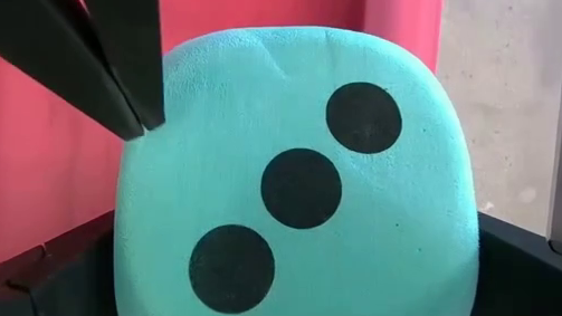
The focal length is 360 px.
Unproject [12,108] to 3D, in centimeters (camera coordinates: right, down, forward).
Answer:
(-13.0, -2.4, 16.8)

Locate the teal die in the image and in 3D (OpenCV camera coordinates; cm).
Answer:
[295,191], at (0.3, 0.7, 7.7)

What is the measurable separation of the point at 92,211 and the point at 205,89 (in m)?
0.13

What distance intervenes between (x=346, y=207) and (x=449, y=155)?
2.5cm

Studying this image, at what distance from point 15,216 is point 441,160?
0.619ft

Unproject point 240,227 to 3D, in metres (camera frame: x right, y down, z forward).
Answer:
(-0.008, 0.014, 0.075)

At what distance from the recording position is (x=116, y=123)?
0.236 ft

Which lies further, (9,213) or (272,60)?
(9,213)

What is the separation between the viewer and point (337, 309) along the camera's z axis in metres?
0.07

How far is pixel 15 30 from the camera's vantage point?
5.6 cm

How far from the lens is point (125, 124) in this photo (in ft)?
0.24

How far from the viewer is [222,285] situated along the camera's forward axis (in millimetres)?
73

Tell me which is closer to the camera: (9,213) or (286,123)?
(286,123)

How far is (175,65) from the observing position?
0.258 ft

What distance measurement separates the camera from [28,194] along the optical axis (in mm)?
170

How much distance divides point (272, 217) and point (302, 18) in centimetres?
14.5

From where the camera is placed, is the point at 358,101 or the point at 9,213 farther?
the point at 9,213

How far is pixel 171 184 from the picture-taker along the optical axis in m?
0.07
